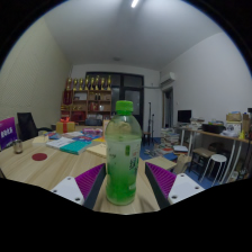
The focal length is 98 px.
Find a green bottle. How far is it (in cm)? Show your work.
Location: (123, 153)
Endpoints: (107, 153), (139, 153)
Size in pixels = 139 − 107 = 32 px
Physical size ≈ 4.7 cm
Depth = focal length × physical size ÷ size in pixels = 98 × 4.7 ÷ 32 = 14.4 cm
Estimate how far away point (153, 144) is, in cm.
338.9
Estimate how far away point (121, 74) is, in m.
3.511
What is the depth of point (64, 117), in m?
2.962
